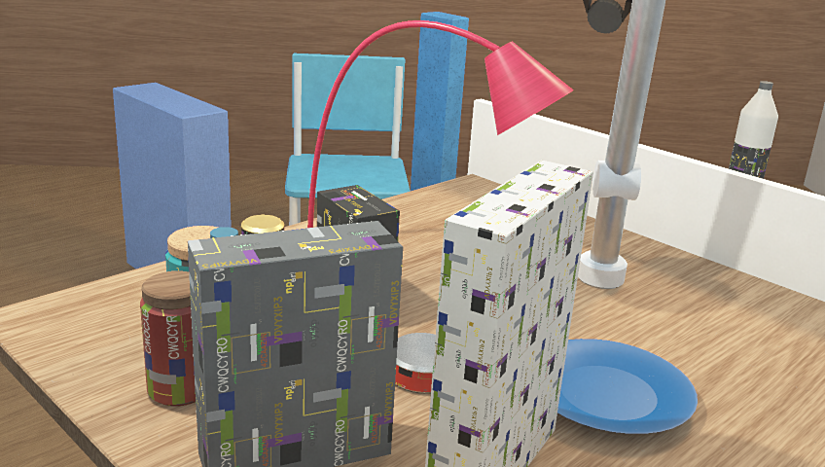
Comparing the point at (727, 279) and the jar at (168, 339), the smaller distance from the camera belongs to the jar at (168, 339).
In this image, the depth of the box at (295, 345) is roughly 0.75 metres.
The distance from the camera to the point at (588, 239) comes out to 1.39 metres.
Between the point at (618, 182) and the cap at (605, 16), the greater distance from the camera belongs to the cap at (605, 16).
The distance separating the point at (680, 92) and the box at (295, 345) is roughly 4.11 metres.
